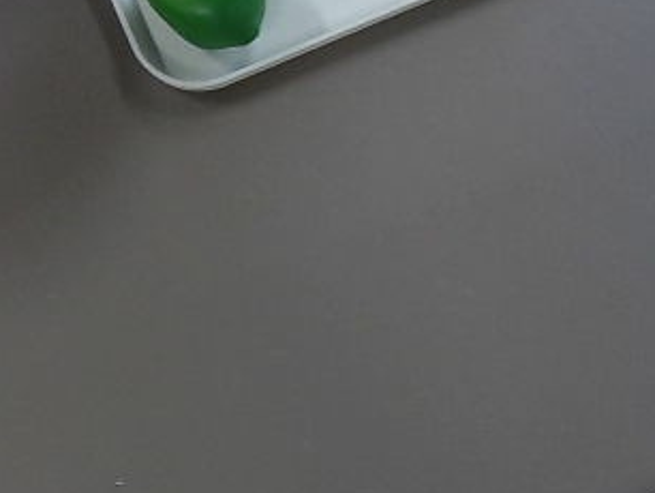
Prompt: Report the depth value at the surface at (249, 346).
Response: 45.0 centimeters.

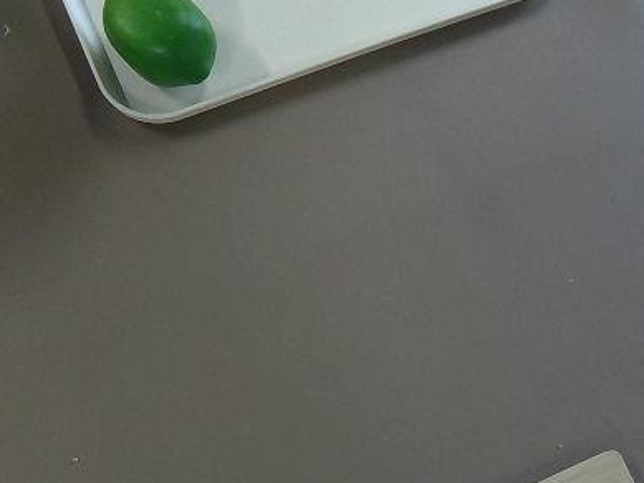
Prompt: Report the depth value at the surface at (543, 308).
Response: 41.3 centimeters.

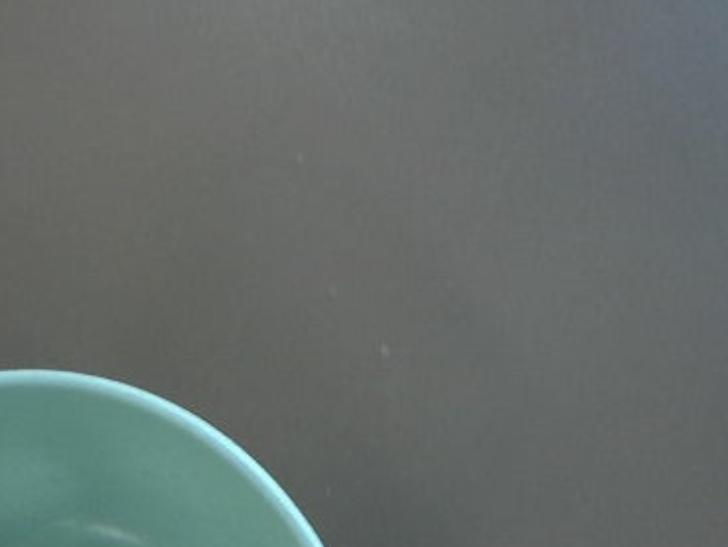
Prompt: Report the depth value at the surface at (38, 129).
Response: 28.8 centimeters.

